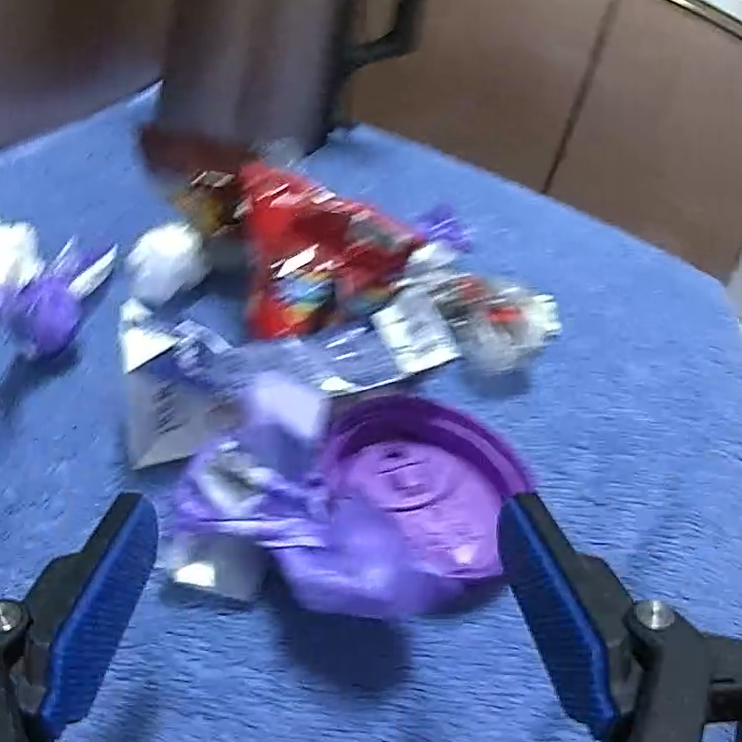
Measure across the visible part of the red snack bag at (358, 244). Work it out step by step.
Real size: about 7.4 cm
Opposite edges: (251, 251), (421, 241)
Size in pixels = sqrt((421 - 251)^2 + (251 - 241)^2) = 170 px
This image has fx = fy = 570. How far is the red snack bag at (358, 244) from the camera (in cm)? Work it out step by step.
Depth = focal length * real size / size in pixels = 570 * 7.4 / 170 = 24.8 cm
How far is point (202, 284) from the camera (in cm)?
29.5
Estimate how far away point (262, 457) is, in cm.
16.4
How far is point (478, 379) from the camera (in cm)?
28.1
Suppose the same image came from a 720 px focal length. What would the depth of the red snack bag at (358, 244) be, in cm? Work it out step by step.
Depth = focal length * real size / size in pixels = 720 * 7.4 / 170 = 31.3 cm
